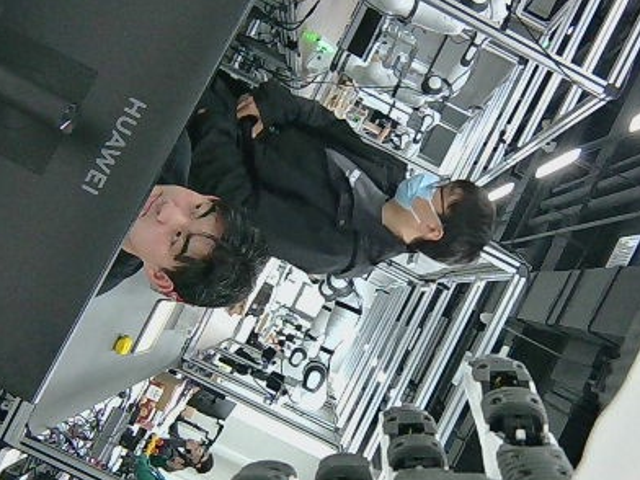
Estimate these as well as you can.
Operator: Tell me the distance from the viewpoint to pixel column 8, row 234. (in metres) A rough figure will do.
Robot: Around 0.78 m.
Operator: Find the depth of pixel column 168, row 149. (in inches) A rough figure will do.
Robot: Around 31 in.
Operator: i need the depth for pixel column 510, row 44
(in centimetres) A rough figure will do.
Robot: Around 234 cm.
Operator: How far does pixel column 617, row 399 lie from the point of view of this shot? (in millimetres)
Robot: Around 85 mm.
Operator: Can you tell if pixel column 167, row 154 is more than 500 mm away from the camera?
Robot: Yes.
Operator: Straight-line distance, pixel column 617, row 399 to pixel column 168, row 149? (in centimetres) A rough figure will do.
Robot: Around 73 cm.
